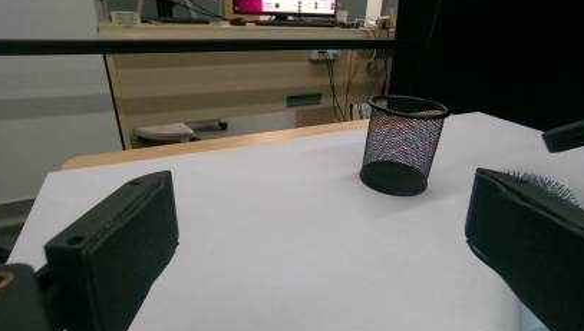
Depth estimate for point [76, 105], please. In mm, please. 1192mm
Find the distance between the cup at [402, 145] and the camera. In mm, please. 339mm
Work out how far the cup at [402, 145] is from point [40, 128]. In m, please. 1.360m
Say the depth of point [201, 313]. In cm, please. 21.2cm
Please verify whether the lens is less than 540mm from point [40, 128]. no
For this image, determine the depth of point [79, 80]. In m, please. 1.163m
